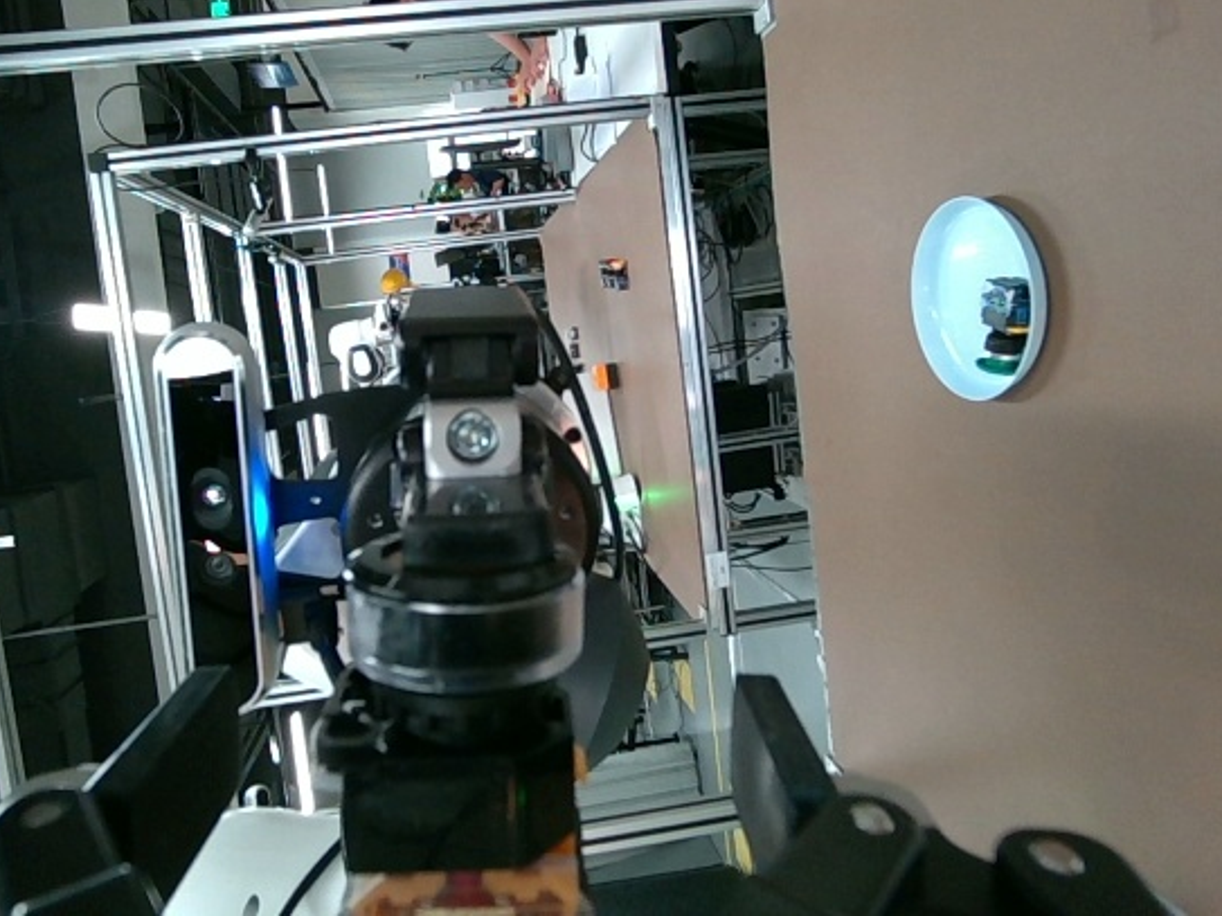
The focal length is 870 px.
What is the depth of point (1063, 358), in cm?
69.8
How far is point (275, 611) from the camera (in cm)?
28.4
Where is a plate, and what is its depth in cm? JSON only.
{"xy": [977, 241], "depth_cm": 77.2}
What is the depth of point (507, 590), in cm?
14.3
